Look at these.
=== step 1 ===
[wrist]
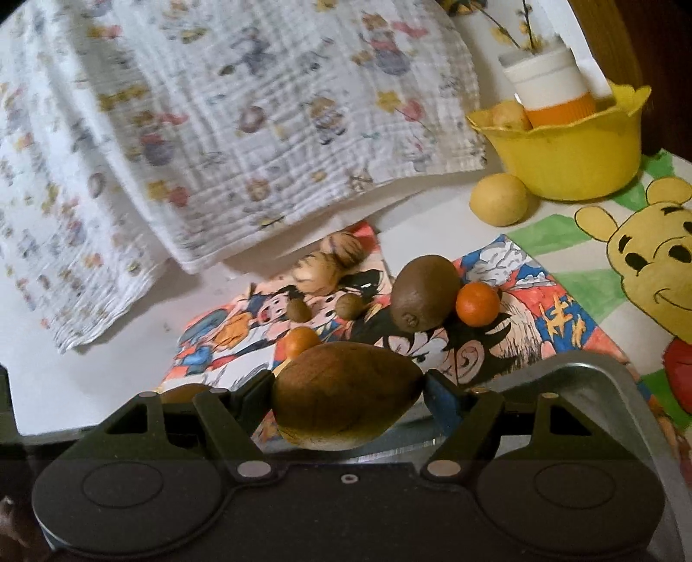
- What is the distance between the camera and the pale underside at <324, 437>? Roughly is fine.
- ~12 centimeters
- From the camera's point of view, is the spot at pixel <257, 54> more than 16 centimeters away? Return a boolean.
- true
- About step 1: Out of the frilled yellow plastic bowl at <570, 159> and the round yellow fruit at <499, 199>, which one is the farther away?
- the round yellow fruit
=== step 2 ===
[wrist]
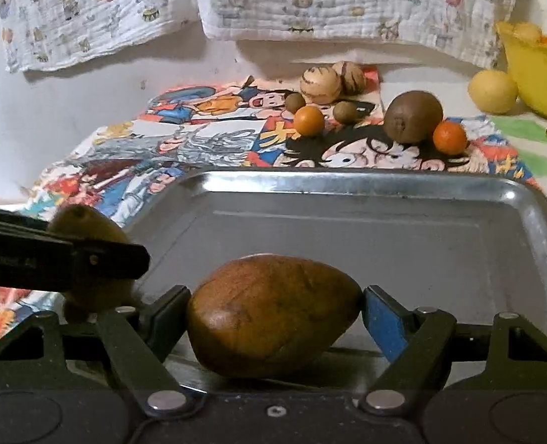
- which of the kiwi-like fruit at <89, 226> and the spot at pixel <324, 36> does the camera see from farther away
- the spot at pixel <324, 36>
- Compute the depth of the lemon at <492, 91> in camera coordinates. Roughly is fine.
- ~36 centimeters
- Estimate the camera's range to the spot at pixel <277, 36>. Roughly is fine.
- ~48 centimeters
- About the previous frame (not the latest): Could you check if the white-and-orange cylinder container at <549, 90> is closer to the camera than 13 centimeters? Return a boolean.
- false
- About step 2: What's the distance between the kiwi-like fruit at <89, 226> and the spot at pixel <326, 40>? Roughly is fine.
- ~44 centimeters
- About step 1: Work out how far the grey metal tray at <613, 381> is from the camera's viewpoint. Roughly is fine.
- ~12 centimeters
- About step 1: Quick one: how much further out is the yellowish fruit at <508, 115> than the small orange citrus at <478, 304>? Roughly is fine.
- ~6 centimeters
